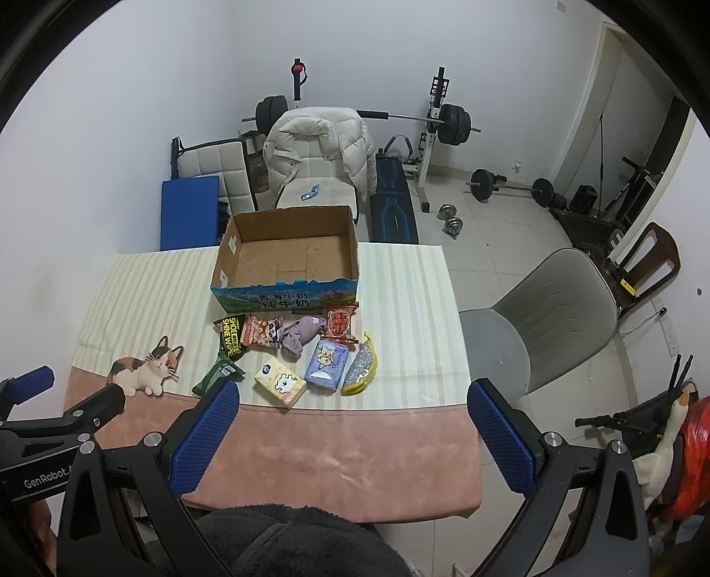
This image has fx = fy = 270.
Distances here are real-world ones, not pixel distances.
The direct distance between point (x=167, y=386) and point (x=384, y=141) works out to 7 feet.
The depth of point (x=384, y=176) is 6 feet.
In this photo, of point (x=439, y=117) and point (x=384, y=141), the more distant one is point (x=384, y=141).
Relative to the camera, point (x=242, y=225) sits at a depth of 2 feet.
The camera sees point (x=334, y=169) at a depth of 5 feet.
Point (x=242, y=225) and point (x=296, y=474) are 2 feet apart.
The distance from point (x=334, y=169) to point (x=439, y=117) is 3 feet.
